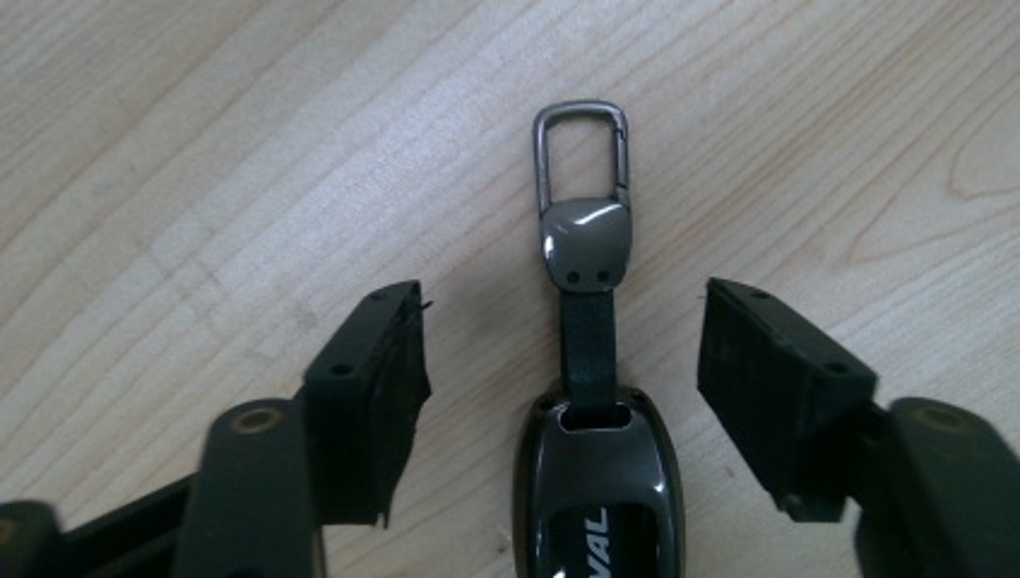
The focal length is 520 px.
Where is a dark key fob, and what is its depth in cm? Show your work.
Location: (597, 485)
Endpoints: (516, 482), (679, 482)
Size in pixels = 679 − 516 = 163 px
Actual size ≈ 3.5 cm
Distance = focal length × actual size ÷ size in pixels = 520 × 3.5 ÷ 163 = 11.2 cm
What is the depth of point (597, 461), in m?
0.113
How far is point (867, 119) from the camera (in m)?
0.123
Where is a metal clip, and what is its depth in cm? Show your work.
Location: (585, 222)
Endpoints: (578, 101), (588, 289)
Size in pixels = √((588 − 578)² + (289 − 101)²) = 188 px
Actual size ≈ 4.3 cm
Distance = focal length × actual size ÷ size in pixels = 520 × 4.3 ÷ 188 = 11.9 cm
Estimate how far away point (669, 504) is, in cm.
11.0
